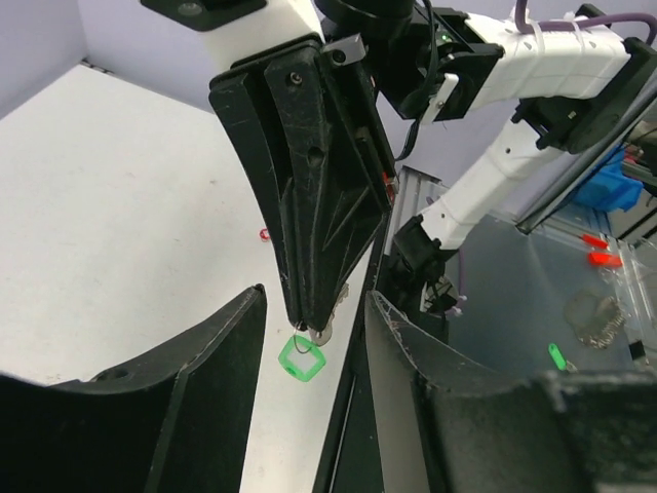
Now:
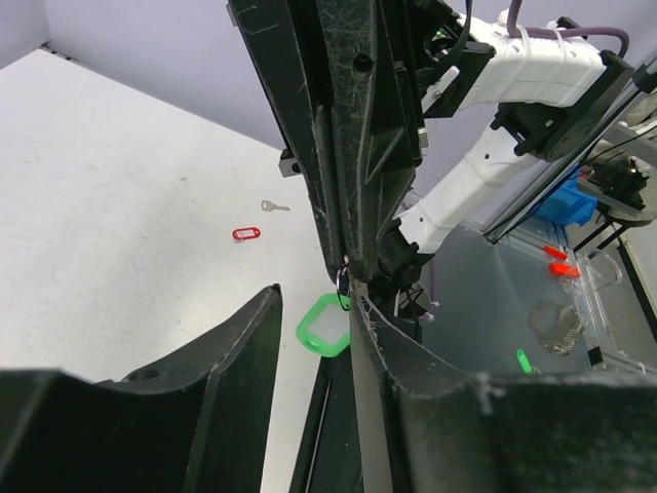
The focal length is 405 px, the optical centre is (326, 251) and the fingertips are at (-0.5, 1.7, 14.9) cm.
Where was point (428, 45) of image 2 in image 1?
[421, 63]
